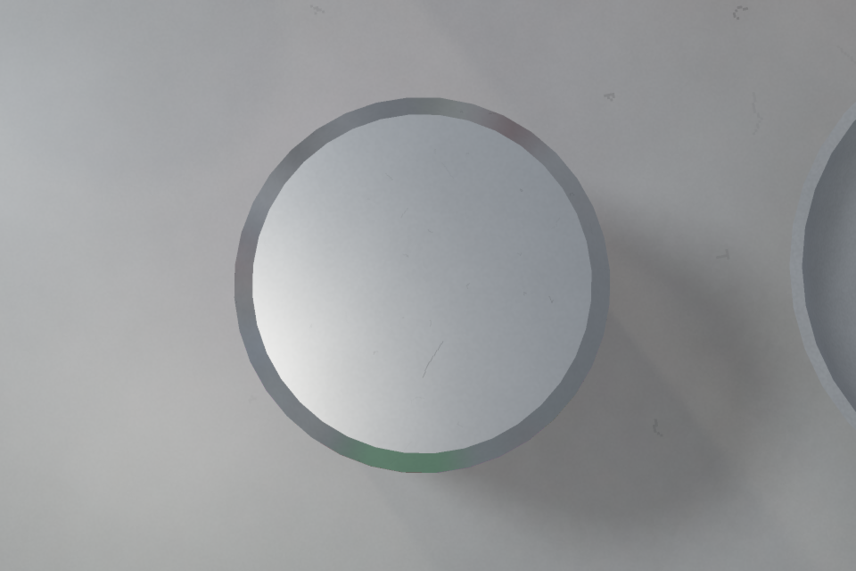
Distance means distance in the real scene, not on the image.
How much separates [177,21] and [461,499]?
0.472 feet

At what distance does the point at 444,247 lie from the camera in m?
0.33

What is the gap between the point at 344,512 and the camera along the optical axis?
1.441 feet

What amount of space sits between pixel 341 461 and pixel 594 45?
126 mm

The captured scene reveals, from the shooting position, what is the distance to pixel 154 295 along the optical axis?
442 mm

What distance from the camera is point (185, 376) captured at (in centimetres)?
44.1

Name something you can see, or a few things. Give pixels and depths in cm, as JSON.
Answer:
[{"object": "can", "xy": [422, 285], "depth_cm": 33.2}]

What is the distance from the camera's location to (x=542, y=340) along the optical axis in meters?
0.33

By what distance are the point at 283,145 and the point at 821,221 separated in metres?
0.14

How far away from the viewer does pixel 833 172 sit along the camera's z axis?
41.9cm

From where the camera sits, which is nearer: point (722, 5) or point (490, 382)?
point (490, 382)

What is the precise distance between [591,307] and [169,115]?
157 mm

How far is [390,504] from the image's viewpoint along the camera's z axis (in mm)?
439

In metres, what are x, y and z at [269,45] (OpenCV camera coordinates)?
(-0.041, -0.062, 0.445)

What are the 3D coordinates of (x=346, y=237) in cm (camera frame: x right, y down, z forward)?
(-1.6, -0.9, 33.2)

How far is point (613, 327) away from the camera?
44.2 cm

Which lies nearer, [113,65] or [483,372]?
[483,372]
